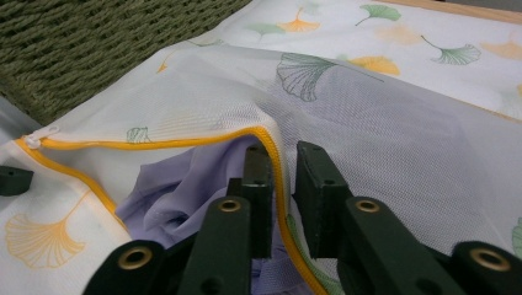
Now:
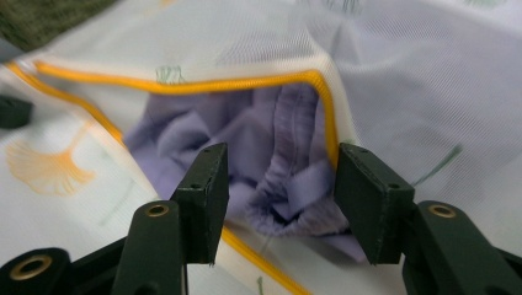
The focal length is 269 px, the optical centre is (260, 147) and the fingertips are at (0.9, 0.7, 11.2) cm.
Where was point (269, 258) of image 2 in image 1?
out of view
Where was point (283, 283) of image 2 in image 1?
out of view
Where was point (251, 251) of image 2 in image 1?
out of view
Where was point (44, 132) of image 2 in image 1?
[43, 203]
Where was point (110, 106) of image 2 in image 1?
[106, 180]
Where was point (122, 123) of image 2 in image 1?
[116, 196]
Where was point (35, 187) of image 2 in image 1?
[29, 263]
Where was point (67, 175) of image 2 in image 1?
[60, 246]
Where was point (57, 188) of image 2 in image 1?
[49, 261]
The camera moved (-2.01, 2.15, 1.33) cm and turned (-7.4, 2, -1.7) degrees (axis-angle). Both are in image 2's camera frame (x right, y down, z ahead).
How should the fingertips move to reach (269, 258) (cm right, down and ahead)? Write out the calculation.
Match in image 1: out of view, so can't triangulate
Depth by eye ≈ 13.3 cm
Right of the camera = (x − centre x) × depth ÷ focal length = (269 − 260) × 13.3 ÷ 269 = 0.4 cm
Down from the camera = (y − centre y) × depth ÷ focal length = (258 − 147) × 13.3 ÷ 269 = 5.5 cm
From the fingertips = (right, down, depth) − fingertips = (0.4, 5.5, 13.3) − (0.9, 0.7, 11.2) = (-0.5, 4.8, 2.1) cm
If I closed now, would that point be between the fingertips? no
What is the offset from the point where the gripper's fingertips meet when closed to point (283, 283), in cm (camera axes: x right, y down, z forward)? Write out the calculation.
Match in image 1: out of view, so can't triangulate
Depth by eye ≈ 12.6 cm
Right of the camera = (x − centre x) × depth ÷ focal length = (283 − 260) × 12.6 ÷ 269 = 1.1 cm
Down from the camera = (y − centre y) × depth ÷ focal length = (283 − 147) × 12.6 ÷ 269 = 6.4 cm
From the fingertips = (right, down, depth) − fingertips = (1.1, 6.4, 12.6) − (0.9, 0.7, 11.2) = (0.2, 5.7, 1.4) cm
If I closed now, would that point be between the fingertips? no
